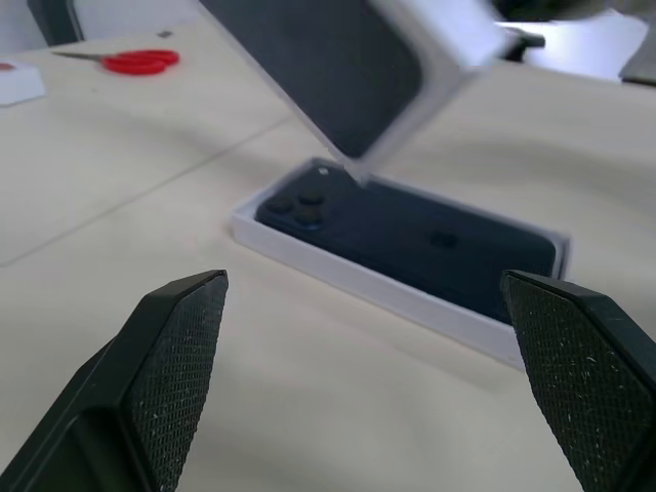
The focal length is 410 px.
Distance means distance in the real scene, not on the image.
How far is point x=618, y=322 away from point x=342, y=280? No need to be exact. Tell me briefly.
Looks like 15 centimeters.
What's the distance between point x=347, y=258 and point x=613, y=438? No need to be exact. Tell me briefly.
15 centimeters or so.
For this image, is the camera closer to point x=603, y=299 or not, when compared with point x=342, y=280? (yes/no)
Yes
